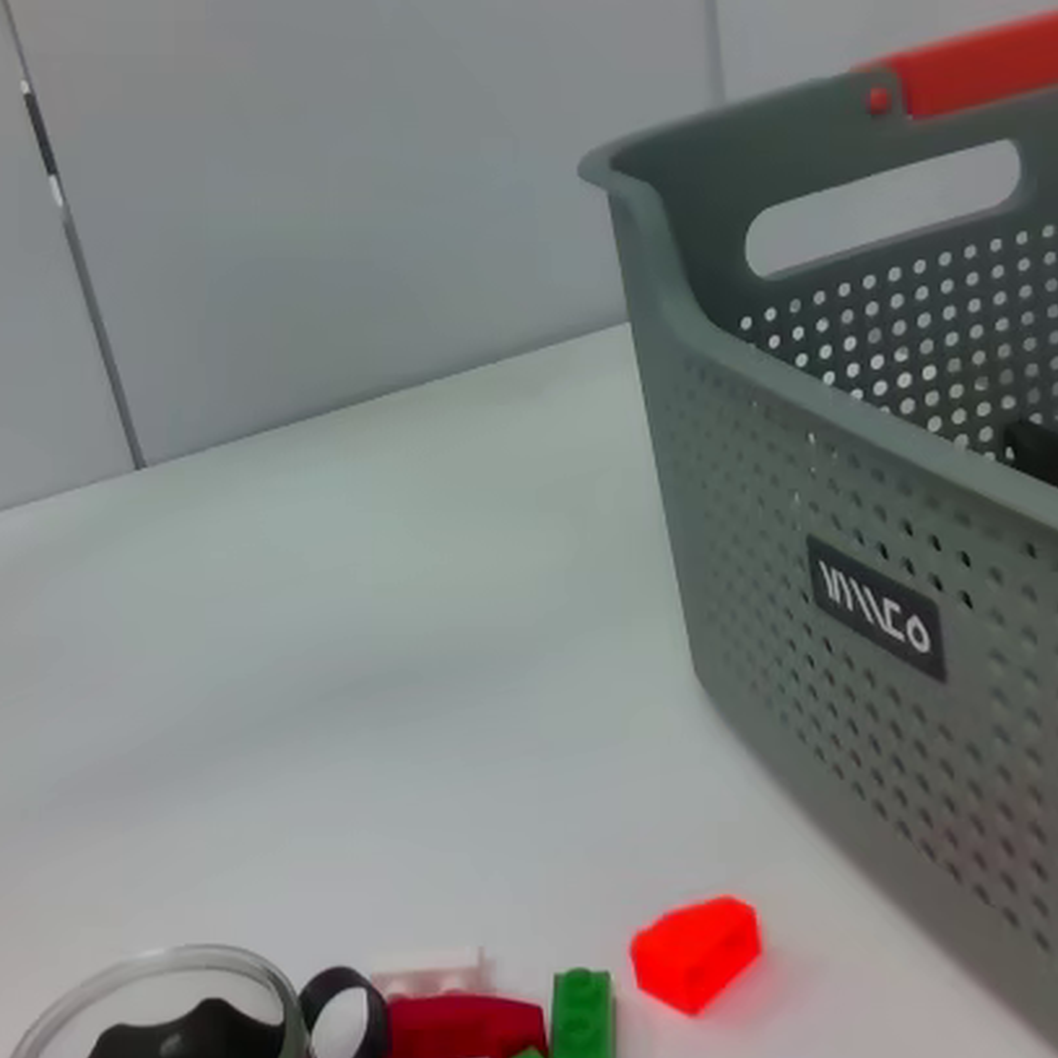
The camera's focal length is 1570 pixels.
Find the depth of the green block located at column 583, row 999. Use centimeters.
I'd estimate 43.6 centimeters.

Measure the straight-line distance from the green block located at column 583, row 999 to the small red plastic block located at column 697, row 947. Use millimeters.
Looks like 35 millimeters.

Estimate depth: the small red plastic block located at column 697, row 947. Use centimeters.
Looks like 44.0 centimeters.

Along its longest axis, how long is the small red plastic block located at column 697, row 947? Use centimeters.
It's 3.7 centimeters long.

